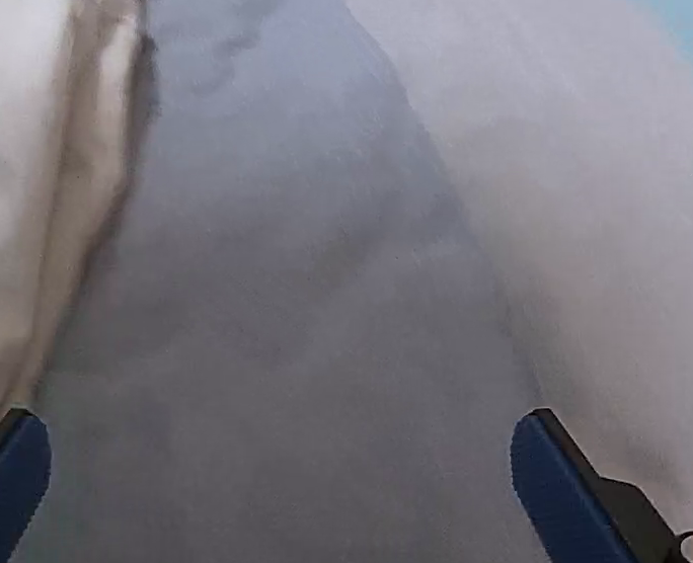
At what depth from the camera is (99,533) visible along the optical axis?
0.186m

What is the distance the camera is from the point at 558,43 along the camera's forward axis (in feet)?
0.949

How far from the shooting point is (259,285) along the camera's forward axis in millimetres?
239

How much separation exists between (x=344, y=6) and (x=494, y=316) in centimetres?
20.7

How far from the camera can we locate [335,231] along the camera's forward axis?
9.85 inches

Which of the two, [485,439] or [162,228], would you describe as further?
[162,228]

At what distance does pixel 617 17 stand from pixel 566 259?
0.160m

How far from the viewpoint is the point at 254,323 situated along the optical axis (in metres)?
0.229

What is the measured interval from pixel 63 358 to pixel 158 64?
17.8 cm

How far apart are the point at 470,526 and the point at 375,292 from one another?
0.092m

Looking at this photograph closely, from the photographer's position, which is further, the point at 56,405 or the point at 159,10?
the point at 159,10

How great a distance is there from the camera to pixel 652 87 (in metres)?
0.267

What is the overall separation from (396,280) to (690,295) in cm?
11.8

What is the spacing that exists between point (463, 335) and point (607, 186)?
92 mm

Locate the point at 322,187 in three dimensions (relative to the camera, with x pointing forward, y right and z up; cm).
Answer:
(26.4, -1.0, 4.0)

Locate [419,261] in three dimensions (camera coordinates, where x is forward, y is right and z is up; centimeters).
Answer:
(23.8, 2.8, 0.7)

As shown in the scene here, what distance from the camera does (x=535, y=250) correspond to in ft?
0.767

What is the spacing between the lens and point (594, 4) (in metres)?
0.302

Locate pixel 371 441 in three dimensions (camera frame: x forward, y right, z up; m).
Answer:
(0.202, 0.009, -0.053)

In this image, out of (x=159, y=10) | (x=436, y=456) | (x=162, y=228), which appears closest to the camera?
(x=436, y=456)

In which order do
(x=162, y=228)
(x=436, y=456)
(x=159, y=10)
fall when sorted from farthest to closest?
1. (x=159, y=10)
2. (x=162, y=228)
3. (x=436, y=456)

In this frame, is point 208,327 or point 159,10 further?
point 159,10

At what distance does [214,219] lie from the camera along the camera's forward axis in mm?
259
